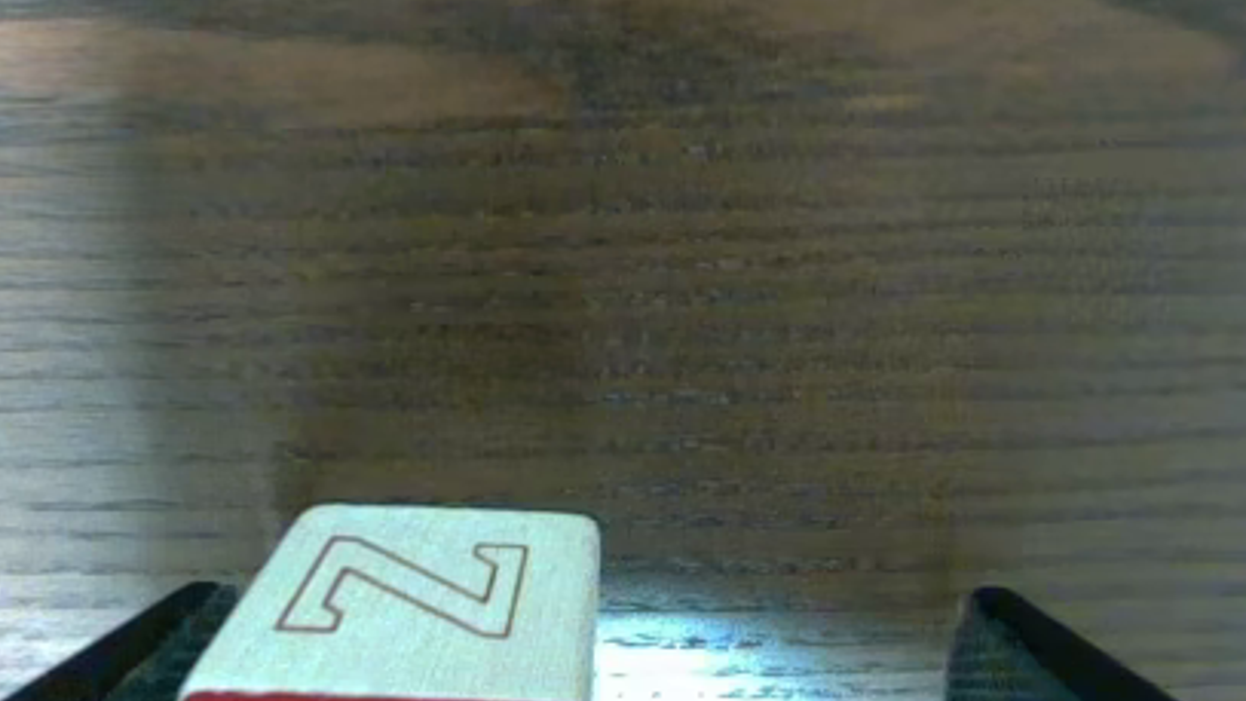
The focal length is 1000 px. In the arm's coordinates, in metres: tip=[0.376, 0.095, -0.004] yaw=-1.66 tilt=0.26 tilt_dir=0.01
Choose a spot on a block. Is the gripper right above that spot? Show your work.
Block: pixel (393, 671)
Where the gripper would land: (579, 640)
Offset right in the picture: about -0.013 m
Offset up in the picture: about 0.010 m, after correcting for the viewing angle (in raw pixels, the point is below the landing spot)
Picture right, in the arm's axes = (cos(yaw), sin(yaw)) = (cos(-1.66), sin(-1.66)) = (-0.089, -0.996)
Picture up, in the arm's axes = (-sin(yaw), cos(yaw)) = (0.996, -0.089)
Move = offset right * picture right + offset up * picture up = -0.013 * (-0.089, -0.996) + 0.010 * (0.996, -0.089) = (0.011, 0.012) m
Target = tip + move = (0.376, 0.095) + (0.011, 0.012) = (0.387, 0.107) m
Length of the move = sqrt(0.011^2 + 0.012^2) = 0.016 m
Lined up (within 0.02 m)? 0.016 < 0.02, so yes
